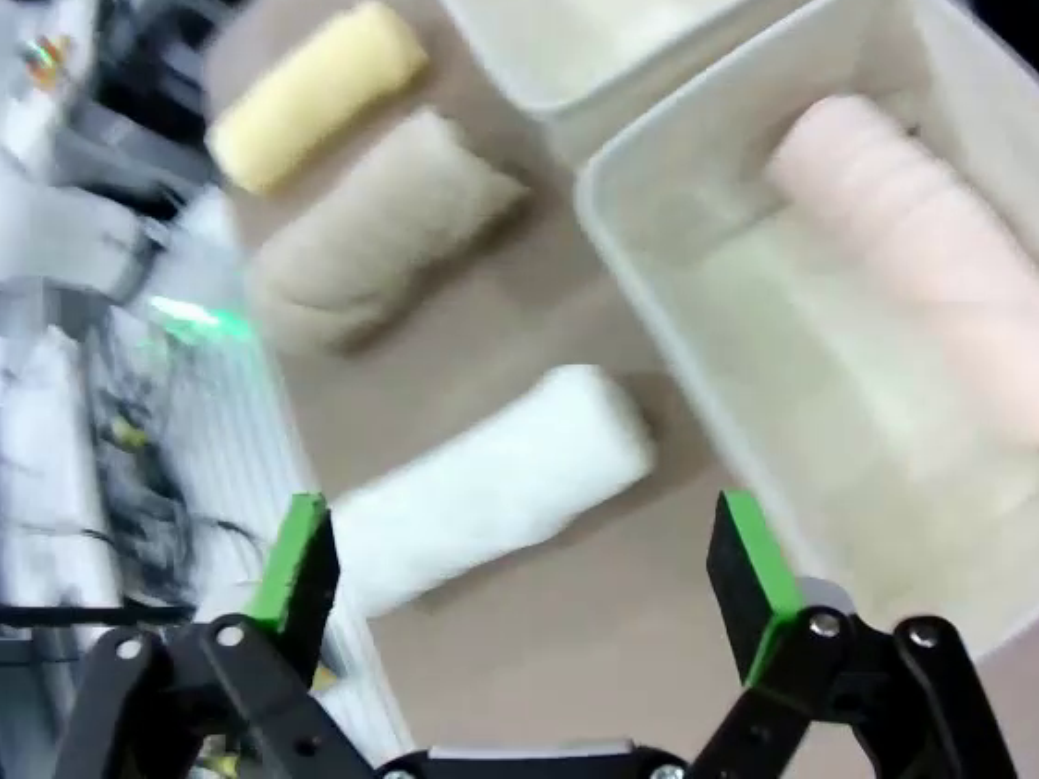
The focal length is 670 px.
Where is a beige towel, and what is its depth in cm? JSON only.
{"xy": [333, 274], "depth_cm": 45.7}
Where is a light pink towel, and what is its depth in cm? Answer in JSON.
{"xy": [895, 204], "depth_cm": 29.4}
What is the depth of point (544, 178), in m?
0.48
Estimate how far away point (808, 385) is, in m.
0.36
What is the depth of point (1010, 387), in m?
0.27
